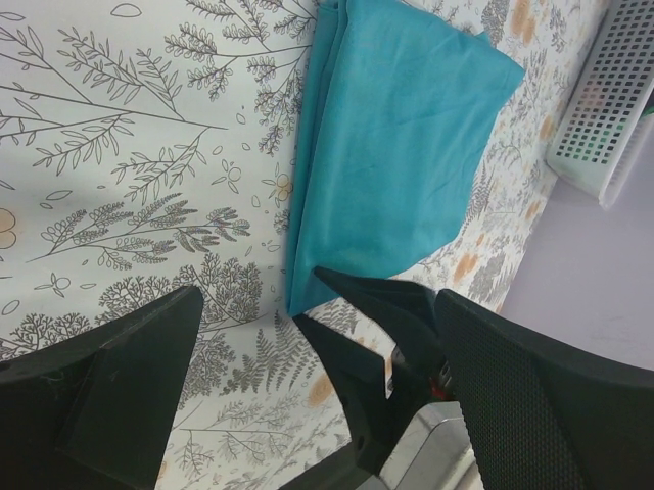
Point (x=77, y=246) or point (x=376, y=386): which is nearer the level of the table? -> Point (x=77, y=246)
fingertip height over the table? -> About 94 millimeters
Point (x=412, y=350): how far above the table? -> About 108 millimeters
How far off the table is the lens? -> About 175 millimeters
